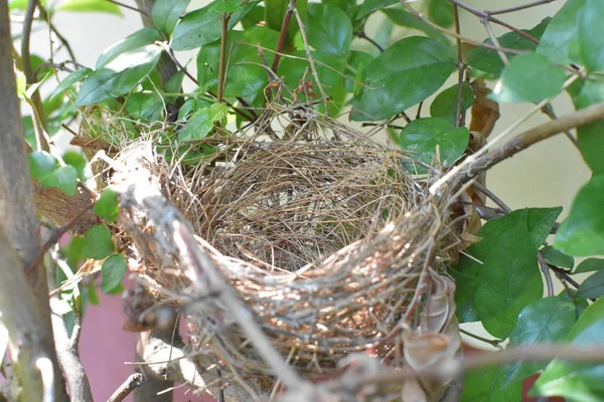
the bare twig located at <222, 55> camera range = 0.34 m
Euclidean the green leaf located at <507, 266>–the thin branch located at <311, 61> = 0.11 m
